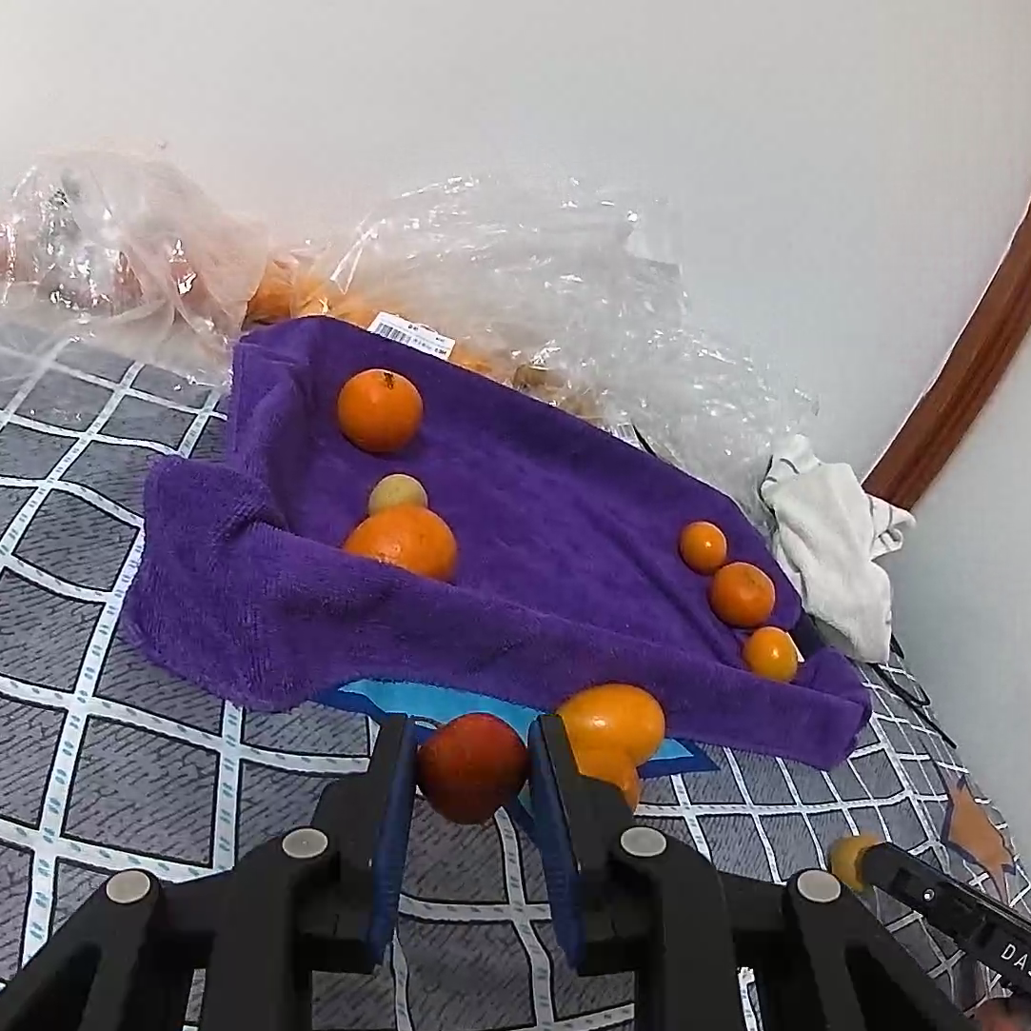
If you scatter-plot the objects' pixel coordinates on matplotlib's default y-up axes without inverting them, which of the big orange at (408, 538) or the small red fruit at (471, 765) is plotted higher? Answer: the small red fruit
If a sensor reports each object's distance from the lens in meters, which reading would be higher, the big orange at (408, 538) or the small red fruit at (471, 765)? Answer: the big orange
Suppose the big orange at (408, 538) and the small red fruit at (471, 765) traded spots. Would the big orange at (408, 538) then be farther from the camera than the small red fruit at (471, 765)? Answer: no
